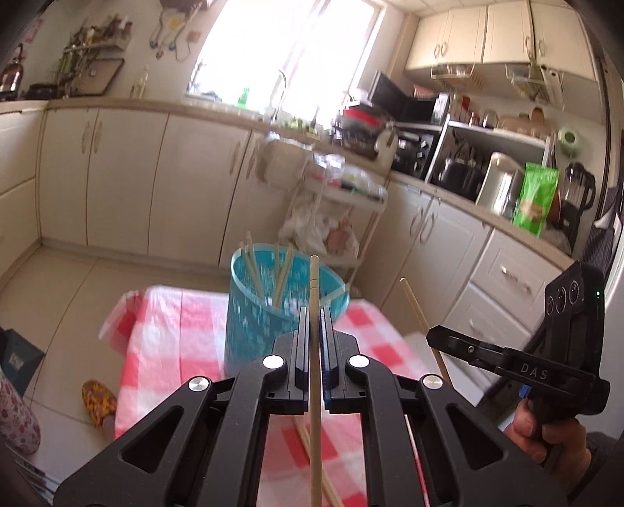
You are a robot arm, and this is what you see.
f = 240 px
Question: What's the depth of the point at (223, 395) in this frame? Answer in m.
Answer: The depth is 0.065 meters.

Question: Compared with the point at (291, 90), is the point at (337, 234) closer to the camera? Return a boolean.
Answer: true

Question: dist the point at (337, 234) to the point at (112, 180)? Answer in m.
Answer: Straight line: 1.088 meters.

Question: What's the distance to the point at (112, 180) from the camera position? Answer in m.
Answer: It's about 0.748 meters away.

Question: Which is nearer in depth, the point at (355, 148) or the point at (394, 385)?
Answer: The closer one is the point at (394, 385).

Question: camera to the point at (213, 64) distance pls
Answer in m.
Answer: The camera is 1.093 meters from the point at (213, 64).

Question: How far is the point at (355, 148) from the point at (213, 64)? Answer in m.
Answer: It's about 1.095 meters.

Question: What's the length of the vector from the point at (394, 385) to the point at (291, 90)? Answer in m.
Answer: ~1.749 meters

